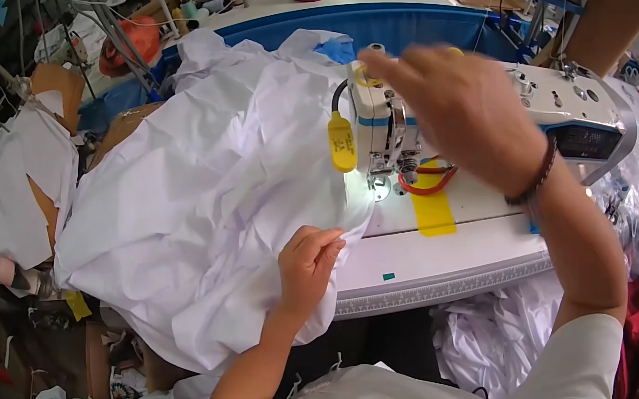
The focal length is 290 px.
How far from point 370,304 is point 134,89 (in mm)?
1113

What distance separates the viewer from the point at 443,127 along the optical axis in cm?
14.8

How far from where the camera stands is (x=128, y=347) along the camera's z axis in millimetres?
606

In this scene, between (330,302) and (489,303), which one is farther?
(489,303)

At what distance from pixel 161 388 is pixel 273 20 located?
1.14 metres

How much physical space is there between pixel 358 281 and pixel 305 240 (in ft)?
0.45

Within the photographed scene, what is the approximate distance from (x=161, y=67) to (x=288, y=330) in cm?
96.4

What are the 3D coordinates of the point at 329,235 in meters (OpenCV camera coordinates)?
(0.012, 0.041, 0.321)

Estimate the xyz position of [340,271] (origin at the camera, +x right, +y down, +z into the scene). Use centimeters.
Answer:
(3.1, 10.8, 41.7)

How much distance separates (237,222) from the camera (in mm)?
456

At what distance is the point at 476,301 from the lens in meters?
0.60

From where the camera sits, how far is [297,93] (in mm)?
588

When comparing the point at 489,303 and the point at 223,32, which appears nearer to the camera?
the point at 489,303

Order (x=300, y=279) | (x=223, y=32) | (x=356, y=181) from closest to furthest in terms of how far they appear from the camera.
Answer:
1. (x=300, y=279)
2. (x=356, y=181)
3. (x=223, y=32)

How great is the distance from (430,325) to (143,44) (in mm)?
1288

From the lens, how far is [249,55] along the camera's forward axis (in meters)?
0.67

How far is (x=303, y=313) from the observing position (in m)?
0.34

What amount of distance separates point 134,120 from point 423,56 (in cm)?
84.3

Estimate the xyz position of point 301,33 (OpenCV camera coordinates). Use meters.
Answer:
(-0.054, -0.462, 0.688)

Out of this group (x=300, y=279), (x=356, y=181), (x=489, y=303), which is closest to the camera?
(x=300, y=279)

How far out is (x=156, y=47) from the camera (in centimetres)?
82.8

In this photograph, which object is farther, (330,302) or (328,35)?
(328,35)

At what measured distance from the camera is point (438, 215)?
0.43 m
